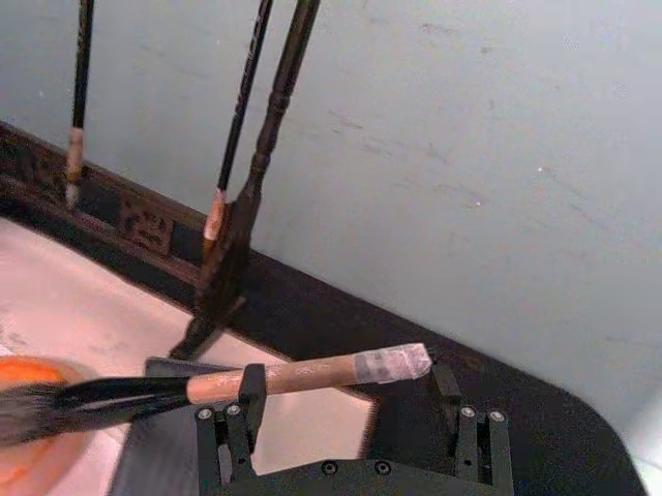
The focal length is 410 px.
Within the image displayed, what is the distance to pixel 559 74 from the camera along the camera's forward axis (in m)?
0.36

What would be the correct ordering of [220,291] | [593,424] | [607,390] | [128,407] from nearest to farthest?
[128,407] < [220,291] < [593,424] < [607,390]

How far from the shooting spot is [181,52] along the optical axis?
0.45m

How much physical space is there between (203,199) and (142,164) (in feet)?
0.31

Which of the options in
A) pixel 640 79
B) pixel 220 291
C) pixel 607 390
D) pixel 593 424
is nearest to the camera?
pixel 220 291

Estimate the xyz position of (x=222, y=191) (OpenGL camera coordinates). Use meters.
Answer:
(-0.072, 0.039, -0.277)

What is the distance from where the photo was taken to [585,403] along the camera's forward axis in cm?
45.6

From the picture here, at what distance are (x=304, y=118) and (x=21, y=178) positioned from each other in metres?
0.27

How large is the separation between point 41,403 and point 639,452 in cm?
58.1

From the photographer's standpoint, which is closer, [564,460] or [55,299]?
[55,299]

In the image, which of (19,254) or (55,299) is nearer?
(55,299)

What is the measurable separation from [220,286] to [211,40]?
0.29 metres

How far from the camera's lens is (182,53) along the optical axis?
451 mm

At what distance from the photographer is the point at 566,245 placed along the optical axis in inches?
15.97

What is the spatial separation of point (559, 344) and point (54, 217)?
0.56m

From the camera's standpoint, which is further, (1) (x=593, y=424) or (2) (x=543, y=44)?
(1) (x=593, y=424)

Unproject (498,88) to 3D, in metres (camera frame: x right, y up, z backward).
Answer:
(0.157, 0.148, -0.374)

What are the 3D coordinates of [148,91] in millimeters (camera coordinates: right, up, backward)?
(-214, 186, -479)

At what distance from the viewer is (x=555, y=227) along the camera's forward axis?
0.40 meters

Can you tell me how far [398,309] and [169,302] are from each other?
25.6 centimetres

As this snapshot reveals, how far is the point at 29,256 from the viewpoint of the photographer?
0.36m

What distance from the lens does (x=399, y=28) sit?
1.248 feet

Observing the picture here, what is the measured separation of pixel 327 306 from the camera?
0.45 meters
